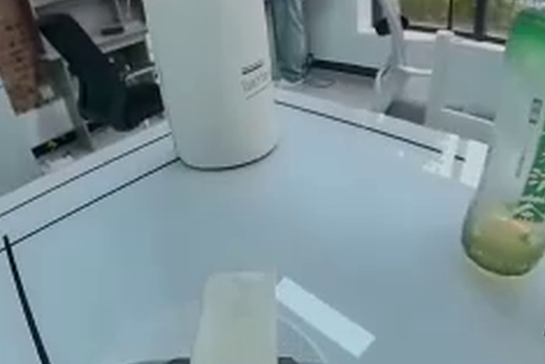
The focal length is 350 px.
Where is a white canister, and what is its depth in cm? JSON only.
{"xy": [205, 1], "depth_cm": 29.5}
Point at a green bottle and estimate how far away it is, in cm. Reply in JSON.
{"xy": [539, 140], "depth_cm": 15.9}
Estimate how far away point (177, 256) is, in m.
0.295
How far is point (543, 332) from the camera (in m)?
0.178
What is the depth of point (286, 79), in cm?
294.0
